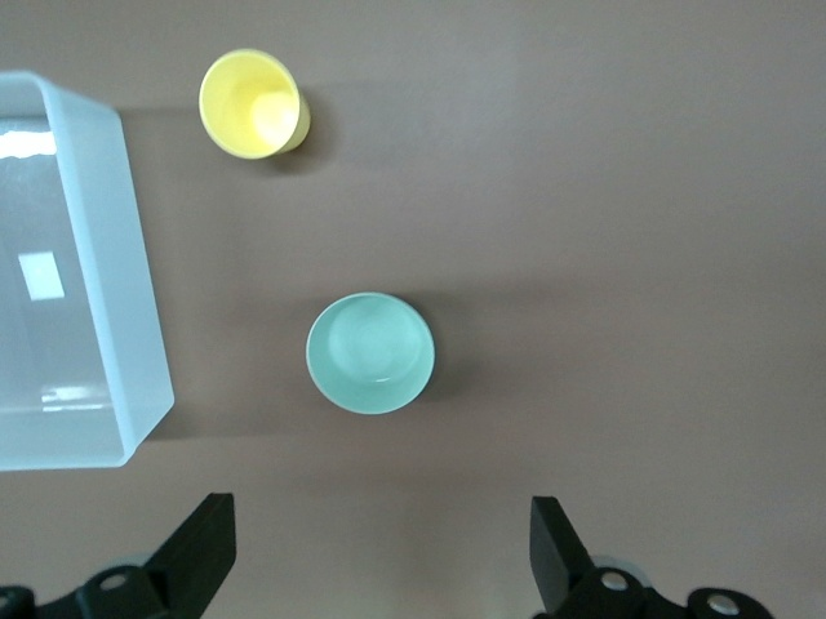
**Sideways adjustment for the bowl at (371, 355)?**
3.8 centimeters left.

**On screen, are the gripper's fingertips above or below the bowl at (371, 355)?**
Below.

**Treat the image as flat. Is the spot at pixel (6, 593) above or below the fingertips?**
Below.

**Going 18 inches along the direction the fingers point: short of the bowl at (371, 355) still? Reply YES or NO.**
NO.

